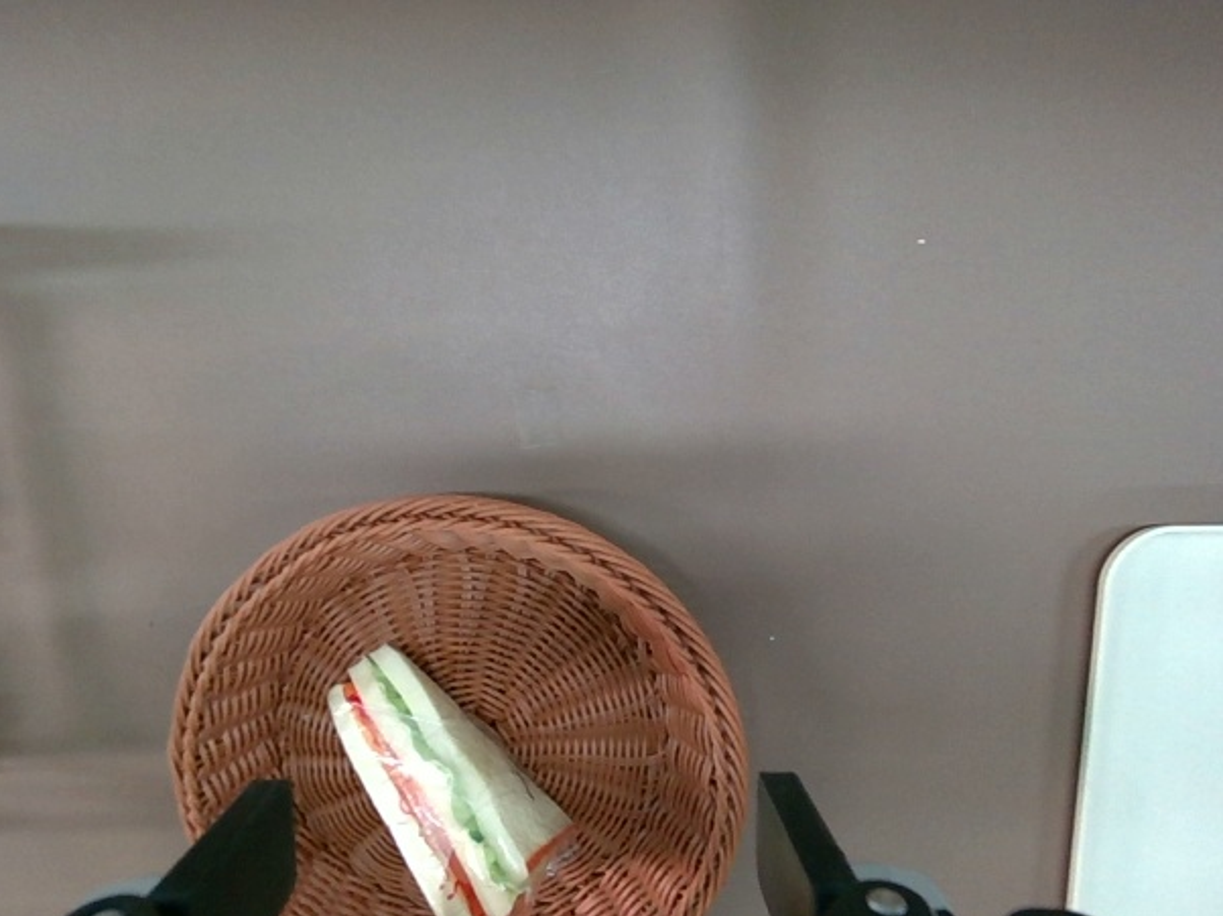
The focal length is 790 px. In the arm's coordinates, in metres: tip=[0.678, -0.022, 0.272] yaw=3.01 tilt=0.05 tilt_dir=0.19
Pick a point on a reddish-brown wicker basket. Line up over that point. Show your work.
Reddish-brown wicker basket: pixel (543, 628)
Spot straight below the gripper: (573, 526)
Gap right in the image ≈ -0.020 m
Gap up in the image ≈ -0.065 m
Image right, in the arm's axes = (cos(yaw), sin(yaw)) = (cos(3.01), sin(3.01)) = (-0.991, 0.131)
Image up, in the arm's axes = (-sin(yaw), cos(yaw)) = (-0.131, -0.991)
Move = gap right · image right + gap up · image up = -0.020 · (-0.991, 0.131) + (-0.065) · (-0.131, -0.991) = (0.028, 0.062) m
New position = tip + move = (0.678, -0.022) + (0.028, 0.062) = (0.706, 0.040) m
Length of the move = √(0.028² + 0.062²) = 0.068 m
Already lined up (within 0.02 m)? 0.068 ≥ 0.02, so no
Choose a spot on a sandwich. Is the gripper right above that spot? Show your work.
Sandwich: pixel (480, 833)
Spot straight below the gripper: (573, 526)
Gap right in the image ≈ -0.041 m
Gap up in the image ≈ -0.132 m
Image right, in the arm's axes = (cos(yaw), sin(yaw)) = (cos(3.01), sin(3.01)) = (-0.991, 0.131)
Image up, in the arm's axes = (-sin(yaw), cos(yaw)) = (-0.131, -0.991)
Move = gap right · image right + gap up · image up = -0.041 · (-0.991, 0.131) + (-0.132) · (-0.131, -0.991) = (0.058, 0.125) m
New position = tip + move = (0.678, -0.022) + (0.058, 0.125) = (0.736, 0.103) m
Length of the move = √(0.058² + 0.125²) = 0.138 m
Lined up (within 0.02 m)? 0.138 ≥ 0.02, so no
